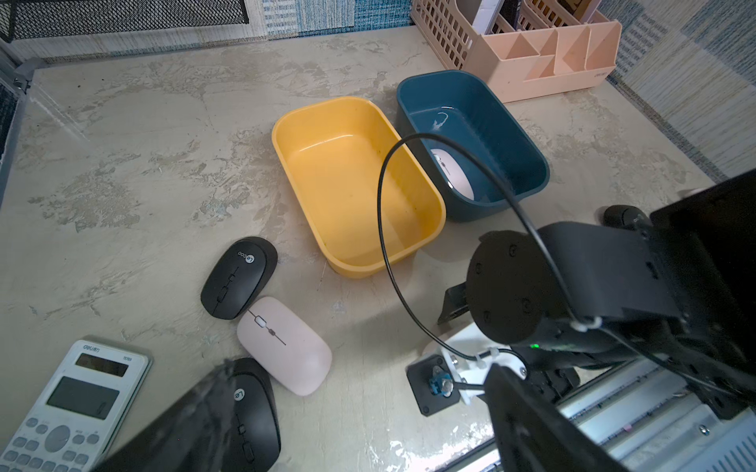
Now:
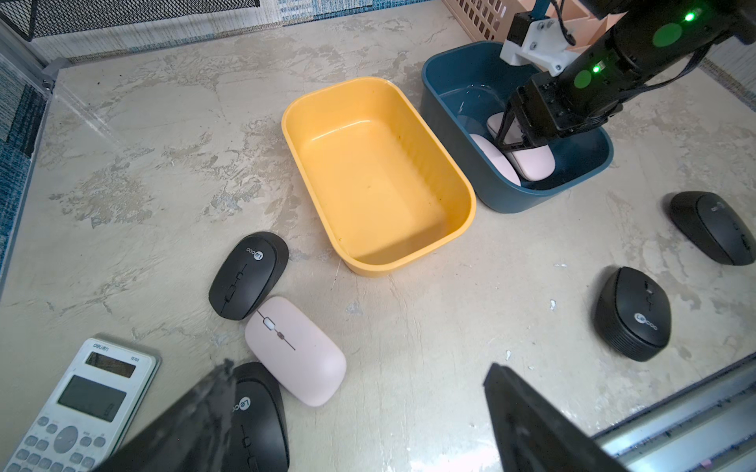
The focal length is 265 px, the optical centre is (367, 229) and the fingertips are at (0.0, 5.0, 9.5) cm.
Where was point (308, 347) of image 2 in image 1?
[297, 342]
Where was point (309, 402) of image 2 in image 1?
[299, 392]
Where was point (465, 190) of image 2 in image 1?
[436, 200]
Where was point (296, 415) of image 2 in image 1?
[286, 405]
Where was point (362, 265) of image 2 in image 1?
[347, 266]
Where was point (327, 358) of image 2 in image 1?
[315, 352]
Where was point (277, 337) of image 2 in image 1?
[268, 333]
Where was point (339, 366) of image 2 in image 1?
[325, 359]
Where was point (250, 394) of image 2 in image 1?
[243, 386]
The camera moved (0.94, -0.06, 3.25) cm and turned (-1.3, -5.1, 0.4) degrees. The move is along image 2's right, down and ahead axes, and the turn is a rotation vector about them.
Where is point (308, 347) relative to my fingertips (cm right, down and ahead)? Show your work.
In image 1: (297, 342)
Lens distortion: small
Corrected for the turn = (297, 342) rotated by (1.3, 5.1, -0.4) degrees = (323, 333)
Parallax in x = 323 - 308 = 15 px
Pixels from centre = 323 - 367 = -44 px
Depth = (focal length * move right - pixels from centre * move ahead) / parallax = (265 * 0.94 - (-44) * 3.25) / 15 = (249.1 - (-143)) / 15 = 392.1 / 15 = 26.1 cm
Right of the camera ≈ -5.8 cm
Down from the camera ≈ 11.0 cm
Offset = (right, down, depth) - fingertips = (-5.8, 11.0, 26.1) - (0.0, 5.0, 9.5) = (-5.8, 6.0, 16.6) cm
Would the fingertips close on that exact spot? no
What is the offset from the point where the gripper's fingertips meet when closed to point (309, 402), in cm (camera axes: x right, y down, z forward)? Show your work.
In image 1: (299, 392)
Lens distortion: small
Corrected for the turn = (299, 392) rotated by (1.3, 5.1, -0.4) degrees = (325, 381)
Parallax in y = 381 - 402 = -21 px
Pixels from centre = 381 - 229 = 152 px
Depth = (focal length * move down - pixels from centre * move ahead) / parallax = (265 * (-0.06) - 152 * 3.25) / (-21) = (-15.9 - 494) / (-21) = -509.9 / (-21) = 24.3 cm
Right of the camera ≈ -5.3 cm
Down from the camera ≈ 14.9 cm
Offset = (right, down, depth) - fingertips = (-5.3, 14.9, 24.3) - (0.0, 5.0, 9.5) = (-5.3, 9.9, 14.8) cm
Would the fingertips close on that exact spot? no
